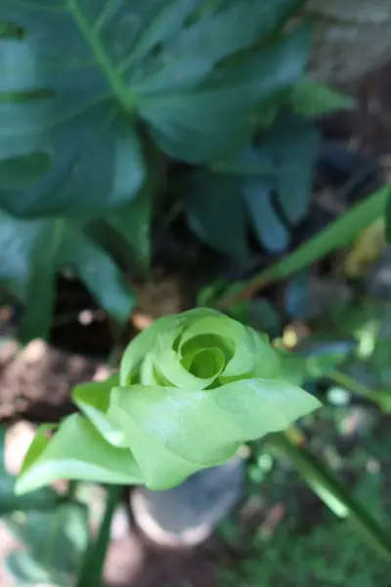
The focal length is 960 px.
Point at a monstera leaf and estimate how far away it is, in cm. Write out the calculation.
Location: (256, 191)
Endpoints: (205, 242), (315, 130)
Apparent span = sqrt((315 - 205)^2 + (242 - 130)^2) = 157 px
Physical span ≈ 17.1 cm
Depth = focal length * physical span / apparent span = 960 * 17.1 / 157 = 104.6 cm
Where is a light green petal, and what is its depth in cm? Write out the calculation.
Location: (211, 416)
Endpoints: (115, 420), (319, 404)
Apparent span = sqrt((319 - 115)^2 + (420 - 404)^2) = 205 px
Physical span ≈ 11.6 cm
Depth = focal length * physical span / apparent span = 960 * 11.6 / 205 = 54.3 cm
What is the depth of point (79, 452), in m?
0.63
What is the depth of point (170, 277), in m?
1.12
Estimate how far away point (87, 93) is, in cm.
85.5
